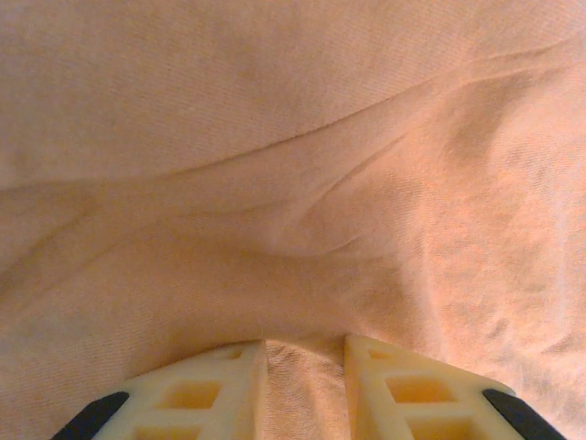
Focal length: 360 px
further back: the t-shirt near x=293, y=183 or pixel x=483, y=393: the t-shirt near x=293, y=183
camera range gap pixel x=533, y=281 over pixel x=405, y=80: 25 mm
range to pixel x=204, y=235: 84 mm
